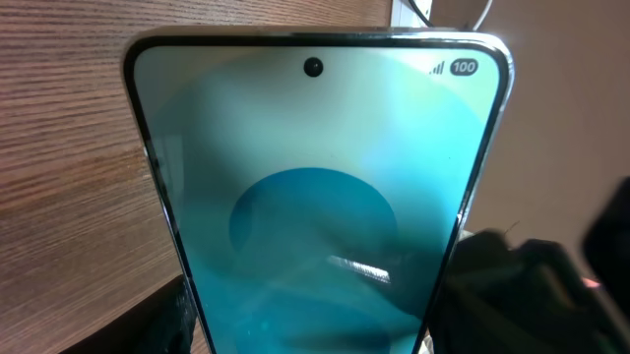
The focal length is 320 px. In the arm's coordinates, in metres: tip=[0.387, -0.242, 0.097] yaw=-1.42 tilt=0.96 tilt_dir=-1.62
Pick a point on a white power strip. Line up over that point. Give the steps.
White power strip: at (406, 19)
Going straight down, the gripper lands at: (312, 290)
Gap right in the image ~ 0.282 m
Gap up in the image ~ 0.030 m
Image right, in the arm's axes = (cos(yaw), sin(yaw)) = (cos(-1.42), sin(-1.42)) = (0.150, -0.989)
Image up, in the arm's axes = (-sin(yaw), cos(yaw)) = (0.989, 0.150)
Move = gap right * image right + gap up * image up = 0.282 * (0.150, -0.989) + 0.030 * (0.989, 0.150) = (0.072, -0.274) m
Goal = tip + move = (0.387, -0.242) + (0.072, -0.274) = (0.459, -0.516) m
Distance to move = sqrt(0.072**2 + (-0.274)**2) = 0.283 m
Already lined up (within 0.02 m)? 0.283 >= 0.02, so no
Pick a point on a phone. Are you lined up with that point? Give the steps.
Phone: at (318, 131)
Going straight down, the gripper lands at: (312, 290)
Gap right in the image ~ 0.001 m
Gap up in the image ~ 0.052 m
Image right, in the arm's axes = (cos(yaw), sin(yaw)) = (cos(-1.42), sin(-1.42)) = (0.150, -0.989)
Image up, in the arm's axes = (-sin(yaw), cos(yaw)) = (0.989, 0.150)
Move = gap right * image right + gap up * image up = 0.001 * (0.150, -0.989) + 0.052 * (0.989, 0.150) = (0.052, 0.007) m
Goal = tip + move = (0.387, -0.242) + (0.052, 0.007) = (0.439, -0.235) m
Distance to move = sqrt(0.052**2 + 0.007**2) = 0.052 m
Lined up (within 0.02 m)? 0.052 >= 0.02, so no
